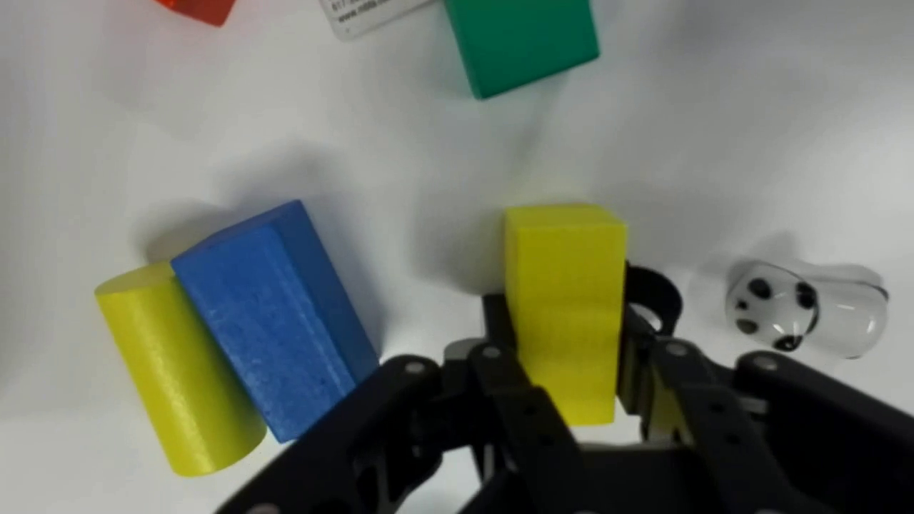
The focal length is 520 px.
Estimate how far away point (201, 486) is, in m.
0.190
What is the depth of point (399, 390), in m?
0.110
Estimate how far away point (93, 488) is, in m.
0.188
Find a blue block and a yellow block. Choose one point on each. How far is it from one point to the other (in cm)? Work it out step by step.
Blue block: pixel (258, 279), depth ≈ 13.3 cm
Yellow block: pixel (208, 423), depth ≈ 14.7 cm
Gap across the image ≈ 4.5 cm
Depth gap = 14.7 - 13.3 = 1.4 cm
Total distance = √(gap across the image² + depth gap²) = √(4.5² + 1.4²) = 4.7 cm
